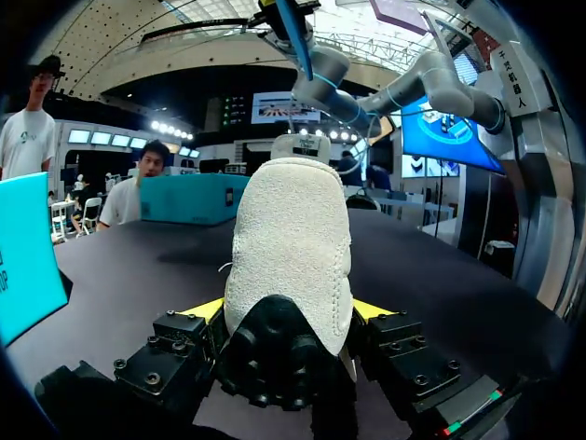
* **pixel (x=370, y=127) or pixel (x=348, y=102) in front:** Pixel (x=348, y=102).
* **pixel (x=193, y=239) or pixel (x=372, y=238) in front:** Pixel (x=193, y=239).
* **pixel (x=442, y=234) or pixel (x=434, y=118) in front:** Pixel (x=434, y=118).
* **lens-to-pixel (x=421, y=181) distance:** 356.0 cm.
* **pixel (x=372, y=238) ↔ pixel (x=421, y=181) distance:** 413.6 cm.
